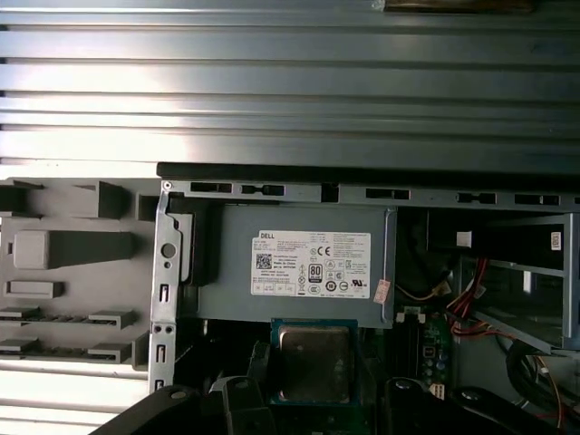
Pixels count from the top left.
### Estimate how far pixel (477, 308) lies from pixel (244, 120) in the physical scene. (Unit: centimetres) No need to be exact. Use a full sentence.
As the crow flies, pixel (244, 120) to pixel (477, 308) is 31 cm.

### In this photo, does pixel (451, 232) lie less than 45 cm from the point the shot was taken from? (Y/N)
Y

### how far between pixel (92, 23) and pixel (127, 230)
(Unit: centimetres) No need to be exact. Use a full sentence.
The actual distance between pixel (92, 23) and pixel (127, 230) is close to 25 cm.

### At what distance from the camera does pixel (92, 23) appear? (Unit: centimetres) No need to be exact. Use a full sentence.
Relative to the camera, pixel (92, 23) sits at a depth of 42 cm.

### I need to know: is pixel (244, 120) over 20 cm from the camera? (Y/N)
Y

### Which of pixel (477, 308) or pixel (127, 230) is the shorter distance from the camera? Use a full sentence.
When pixel (477, 308) and pixel (127, 230) are compared by distance to the camera, the closer is pixel (477, 308).

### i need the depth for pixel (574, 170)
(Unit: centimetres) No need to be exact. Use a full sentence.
The camera sees pixel (574, 170) at a depth of 38 cm.

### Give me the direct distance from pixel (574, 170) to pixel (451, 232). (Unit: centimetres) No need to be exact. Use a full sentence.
The segment joining pixel (574, 170) and pixel (451, 232) has a length of 25 cm.

